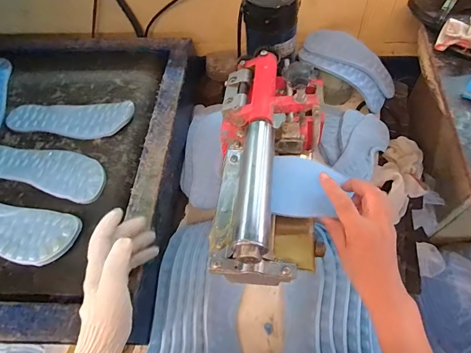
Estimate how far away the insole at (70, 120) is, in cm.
61.0
